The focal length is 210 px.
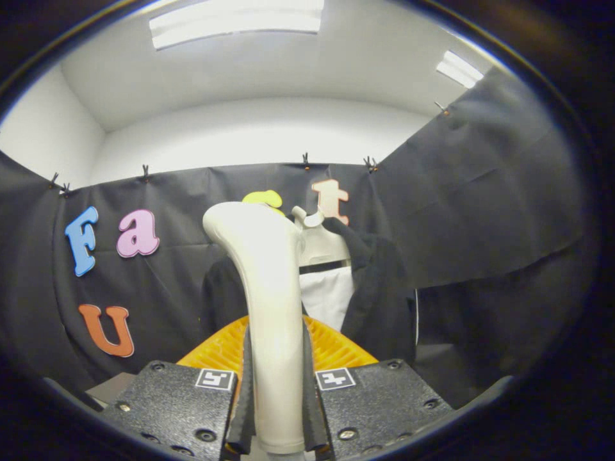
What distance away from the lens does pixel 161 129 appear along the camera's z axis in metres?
1.052

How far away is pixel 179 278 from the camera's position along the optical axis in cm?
63.8

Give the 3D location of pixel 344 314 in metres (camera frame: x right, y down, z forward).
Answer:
(0.070, 0.166, 0.330)

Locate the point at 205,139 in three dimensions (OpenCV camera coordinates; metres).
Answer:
(-0.648, -0.696, 1.111)

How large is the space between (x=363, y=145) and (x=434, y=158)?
0.768 metres

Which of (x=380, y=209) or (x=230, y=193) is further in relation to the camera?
(x=380, y=209)

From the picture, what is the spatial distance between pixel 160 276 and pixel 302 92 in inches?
74.70

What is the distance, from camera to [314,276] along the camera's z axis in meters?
0.347

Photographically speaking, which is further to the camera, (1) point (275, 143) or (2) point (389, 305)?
(1) point (275, 143)

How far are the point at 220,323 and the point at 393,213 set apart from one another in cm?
95.7

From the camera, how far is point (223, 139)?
114.2 cm

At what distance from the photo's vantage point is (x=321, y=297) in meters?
0.334

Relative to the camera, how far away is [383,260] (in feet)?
1.288

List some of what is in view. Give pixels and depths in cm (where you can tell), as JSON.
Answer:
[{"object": "dark jacket", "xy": [377, 301], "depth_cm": 34.1}, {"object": "steamer", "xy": [264, 289]}]

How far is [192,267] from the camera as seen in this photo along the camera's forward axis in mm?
670

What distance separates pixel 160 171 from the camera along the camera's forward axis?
2.362 feet

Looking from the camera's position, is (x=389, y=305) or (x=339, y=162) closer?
(x=389, y=305)

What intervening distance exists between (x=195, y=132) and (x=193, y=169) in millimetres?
629
